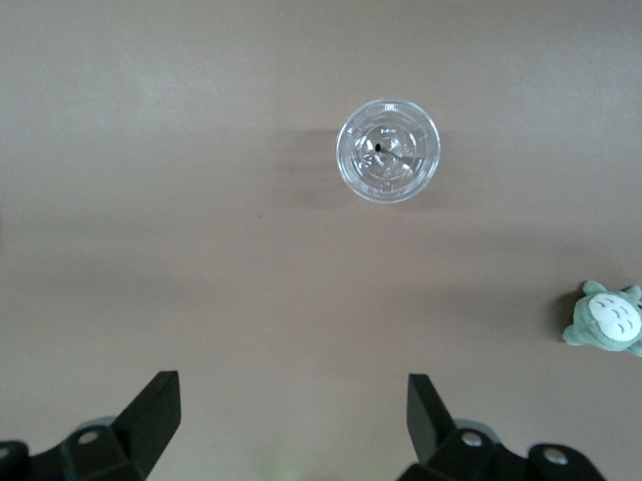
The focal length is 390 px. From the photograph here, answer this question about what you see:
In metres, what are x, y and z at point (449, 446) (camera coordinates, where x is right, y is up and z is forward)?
(0.033, -0.054, 0.102)

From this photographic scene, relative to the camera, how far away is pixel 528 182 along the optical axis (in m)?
0.508

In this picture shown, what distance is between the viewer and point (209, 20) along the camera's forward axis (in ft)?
1.578

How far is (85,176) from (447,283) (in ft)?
1.731

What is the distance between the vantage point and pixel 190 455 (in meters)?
0.639

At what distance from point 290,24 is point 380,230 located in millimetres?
287

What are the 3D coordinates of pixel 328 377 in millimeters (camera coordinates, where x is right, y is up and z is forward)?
(8, -206, 591)

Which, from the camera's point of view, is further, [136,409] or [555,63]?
[555,63]

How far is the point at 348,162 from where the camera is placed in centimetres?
37.4

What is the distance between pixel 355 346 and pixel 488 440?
0.483 meters

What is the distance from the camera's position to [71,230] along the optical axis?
1.823ft

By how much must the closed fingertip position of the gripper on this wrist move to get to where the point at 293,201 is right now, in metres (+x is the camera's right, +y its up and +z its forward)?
(-0.030, 0.114, 0.366)

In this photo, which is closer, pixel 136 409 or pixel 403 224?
pixel 136 409

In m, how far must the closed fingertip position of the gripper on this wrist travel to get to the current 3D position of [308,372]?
0.449

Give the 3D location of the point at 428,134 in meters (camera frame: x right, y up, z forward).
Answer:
(0.099, 0.101, 0.365)

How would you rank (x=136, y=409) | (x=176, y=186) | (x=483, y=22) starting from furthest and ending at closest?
1. (x=176, y=186)
2. (x=483, y=22)
3. (x=136, y=409)

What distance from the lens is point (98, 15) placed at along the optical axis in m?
0.486

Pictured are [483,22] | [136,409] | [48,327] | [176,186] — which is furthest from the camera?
[48,327]

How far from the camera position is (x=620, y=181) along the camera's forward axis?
1.648 ft

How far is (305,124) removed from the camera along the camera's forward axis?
505mm

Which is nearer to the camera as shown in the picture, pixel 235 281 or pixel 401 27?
pixel 401 27

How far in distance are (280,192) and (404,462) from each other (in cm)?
47.3

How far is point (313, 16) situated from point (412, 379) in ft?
1.530

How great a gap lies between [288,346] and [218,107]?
351 mm

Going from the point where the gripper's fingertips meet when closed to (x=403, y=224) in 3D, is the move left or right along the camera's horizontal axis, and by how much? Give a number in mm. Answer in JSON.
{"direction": "right", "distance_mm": 120}

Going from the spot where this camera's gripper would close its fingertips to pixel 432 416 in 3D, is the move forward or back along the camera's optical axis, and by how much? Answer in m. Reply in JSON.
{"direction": "back", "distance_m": 0.047}

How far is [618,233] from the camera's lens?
518 millimetres
